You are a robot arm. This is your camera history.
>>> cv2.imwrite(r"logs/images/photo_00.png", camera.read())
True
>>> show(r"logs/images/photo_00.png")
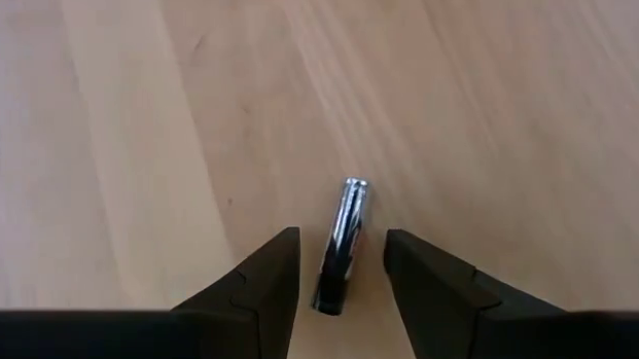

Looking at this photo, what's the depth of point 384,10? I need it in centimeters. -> 10.5
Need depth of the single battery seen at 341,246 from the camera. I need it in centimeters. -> 9.7
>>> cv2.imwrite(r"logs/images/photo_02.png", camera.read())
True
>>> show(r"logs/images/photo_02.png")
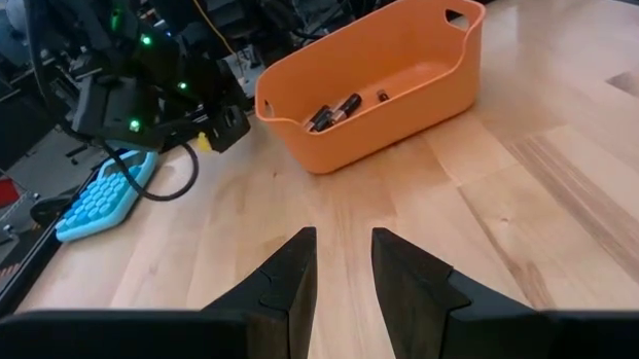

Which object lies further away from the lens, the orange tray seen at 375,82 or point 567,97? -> orange tray seen at 375,82
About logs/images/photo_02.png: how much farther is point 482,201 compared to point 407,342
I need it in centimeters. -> 14.6
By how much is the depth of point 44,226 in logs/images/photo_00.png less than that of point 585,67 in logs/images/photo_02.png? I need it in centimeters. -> 15.4
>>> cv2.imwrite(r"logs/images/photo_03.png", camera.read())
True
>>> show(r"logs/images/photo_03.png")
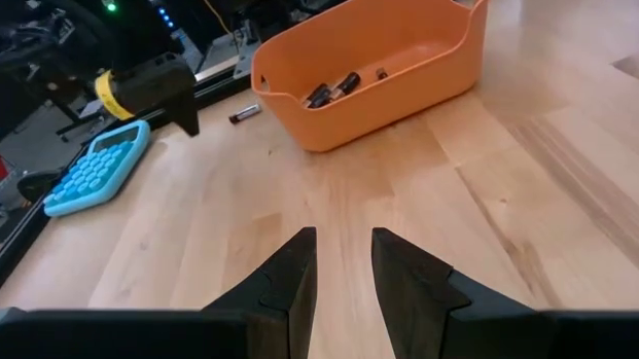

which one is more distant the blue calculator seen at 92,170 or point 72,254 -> blue calculator seen at 92,170
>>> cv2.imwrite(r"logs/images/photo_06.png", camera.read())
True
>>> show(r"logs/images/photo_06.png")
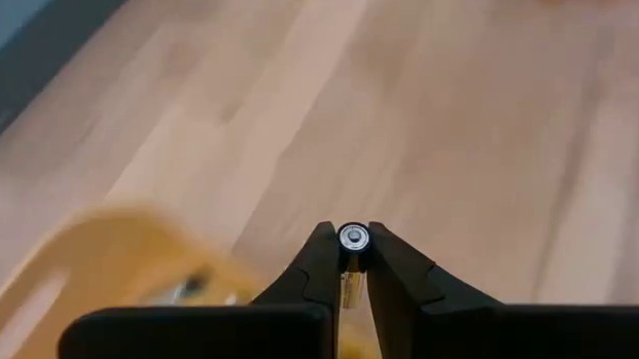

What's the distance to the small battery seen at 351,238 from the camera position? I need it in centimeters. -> 9.4
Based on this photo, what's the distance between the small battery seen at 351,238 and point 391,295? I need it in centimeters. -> 2.5
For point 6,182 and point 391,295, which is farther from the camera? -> point 6,182
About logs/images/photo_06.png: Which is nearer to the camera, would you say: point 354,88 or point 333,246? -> point 333,246
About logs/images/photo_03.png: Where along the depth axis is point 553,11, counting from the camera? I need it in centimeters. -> 33.3
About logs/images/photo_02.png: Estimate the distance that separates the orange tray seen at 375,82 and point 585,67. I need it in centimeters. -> 19.7
